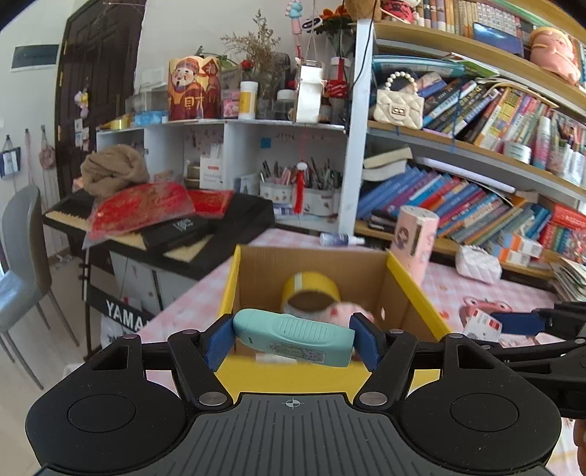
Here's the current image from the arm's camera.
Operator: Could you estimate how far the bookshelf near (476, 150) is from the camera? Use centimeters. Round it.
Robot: 54 cm
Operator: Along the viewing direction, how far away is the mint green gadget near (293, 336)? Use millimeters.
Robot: 123 mm
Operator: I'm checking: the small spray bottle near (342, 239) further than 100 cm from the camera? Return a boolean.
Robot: false
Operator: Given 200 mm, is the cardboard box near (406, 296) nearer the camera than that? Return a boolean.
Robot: false
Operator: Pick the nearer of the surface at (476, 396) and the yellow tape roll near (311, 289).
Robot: the surface at (476, 396)
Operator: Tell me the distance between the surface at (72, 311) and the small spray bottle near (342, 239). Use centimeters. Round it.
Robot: 170 cm
